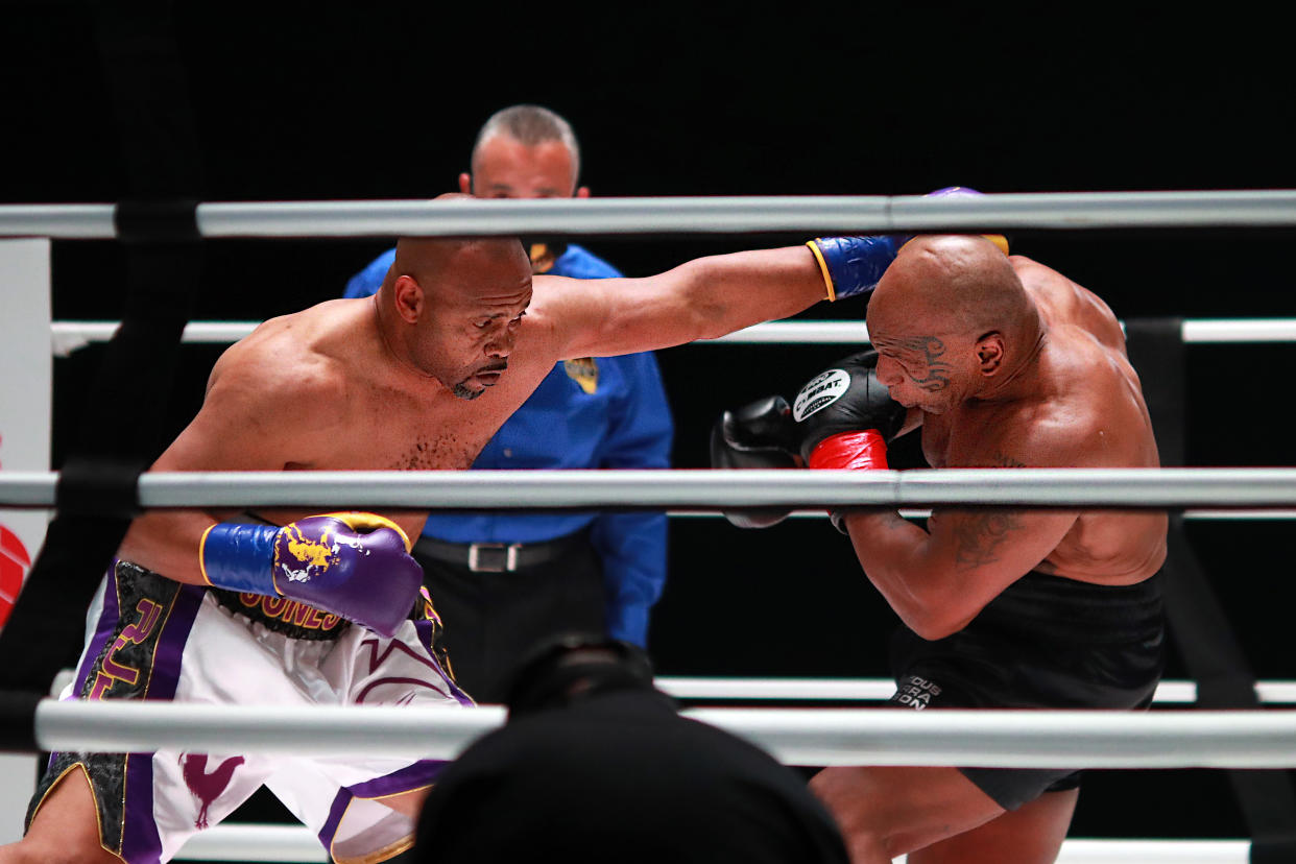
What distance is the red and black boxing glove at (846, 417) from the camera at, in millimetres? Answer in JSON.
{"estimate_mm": 2341}
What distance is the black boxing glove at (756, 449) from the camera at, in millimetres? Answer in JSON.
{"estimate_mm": 2403}
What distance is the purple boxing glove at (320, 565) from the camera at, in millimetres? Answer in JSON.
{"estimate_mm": 2031}
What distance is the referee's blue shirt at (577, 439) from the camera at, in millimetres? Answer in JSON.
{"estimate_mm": 2935}
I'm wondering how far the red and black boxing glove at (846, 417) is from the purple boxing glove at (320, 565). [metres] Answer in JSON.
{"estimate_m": 0.696}
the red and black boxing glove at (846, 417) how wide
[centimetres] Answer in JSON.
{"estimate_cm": 13.7}
